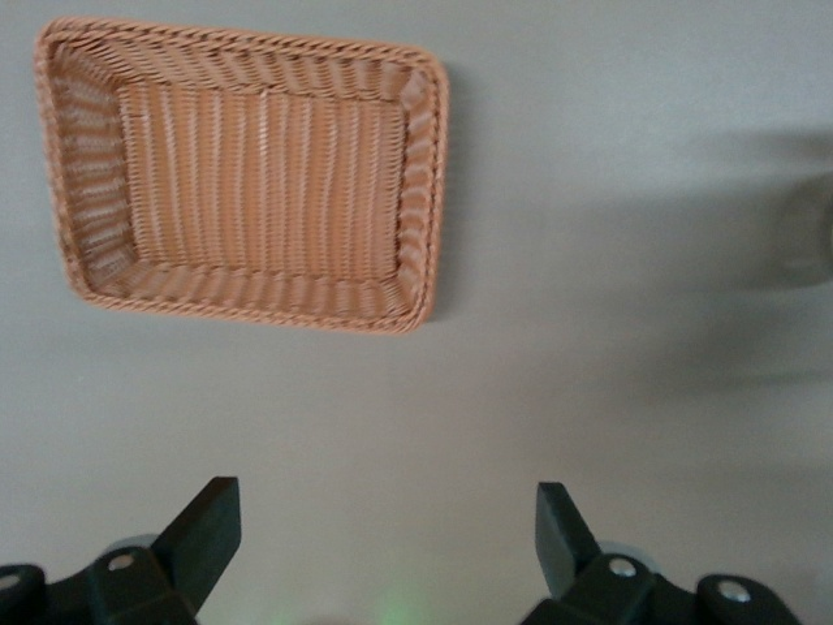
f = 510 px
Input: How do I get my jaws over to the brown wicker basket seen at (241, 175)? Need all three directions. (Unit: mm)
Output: left by 165 mm, up by 172 mm, forward by 342 mm
